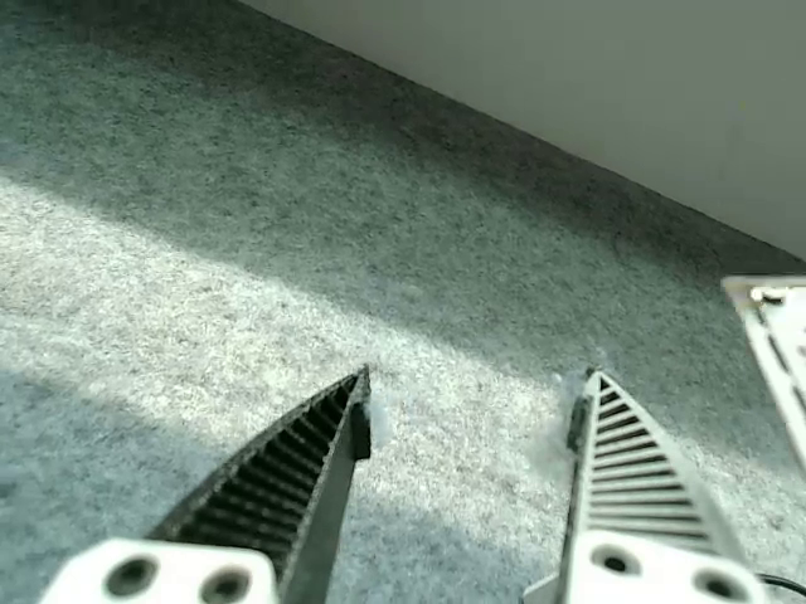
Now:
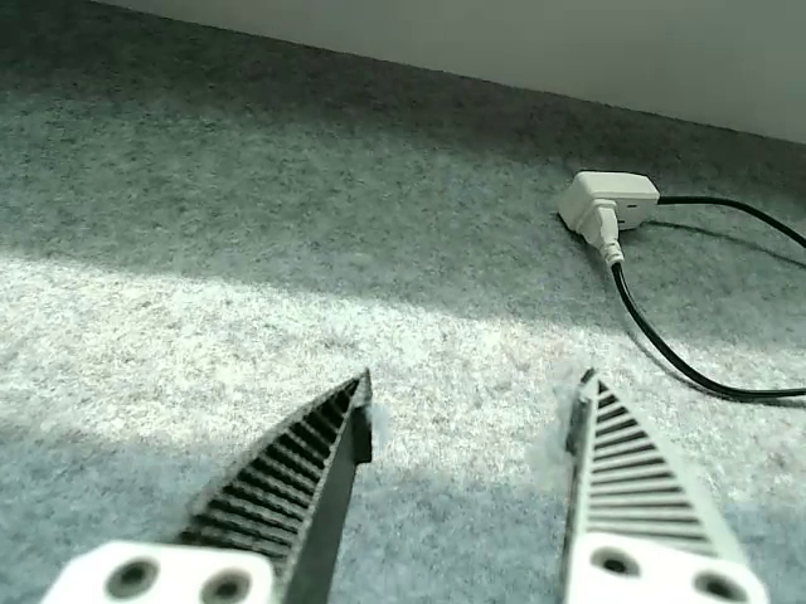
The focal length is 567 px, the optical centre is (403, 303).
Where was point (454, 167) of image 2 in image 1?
[510, 222]
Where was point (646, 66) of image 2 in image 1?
[705, 168]
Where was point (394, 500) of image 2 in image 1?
[410, 539]
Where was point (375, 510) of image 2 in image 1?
[393, 545]
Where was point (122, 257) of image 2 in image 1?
[192, 237]
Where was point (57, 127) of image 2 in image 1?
[149, 96]
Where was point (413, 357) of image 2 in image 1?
[448, 401]
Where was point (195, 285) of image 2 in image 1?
[256, 281]
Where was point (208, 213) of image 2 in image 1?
[277, 213]
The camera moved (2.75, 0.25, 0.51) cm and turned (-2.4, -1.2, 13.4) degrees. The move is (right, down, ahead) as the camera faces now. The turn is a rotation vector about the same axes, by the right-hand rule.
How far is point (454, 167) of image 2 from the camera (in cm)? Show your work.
Match in image 1: (510, 222)
Lens distortion: small
Without the rotation = (510, 222) rotated by (2.4, 1.2, -13.4) degrees = (498, 173)
Parallax in x = 498 - 454 = 44 px
Pixels from centre = 498 - 403 = 95 px
Depth = (focal length · move right - pixels from centre · move ahead) / parallax = (567 · 2.75 - 95 · 0.51) / 44 = (1559.25 - 48.45) / 44 = 1510.8 / 44 = 34.3 cm
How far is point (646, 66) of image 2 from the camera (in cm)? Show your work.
Match in image 1: (705, 168)
Lens distortion: small
Without the rotation = (705, 168) rotated by (2.4, 1.2, -13.4) degrees = (681, 71)
Parallax in x = 681 - 646 = 35 px
Pixels from centre = 681 - 403 = 278 px
Depth = (focal length · move right - pixels from centre · move ahead) / parallax = (567 · 2.75 - 278 · 0.51) / 35 = (1559.25 - 141.78) / 35 = 1417.47 / 35 = 40.5 cm
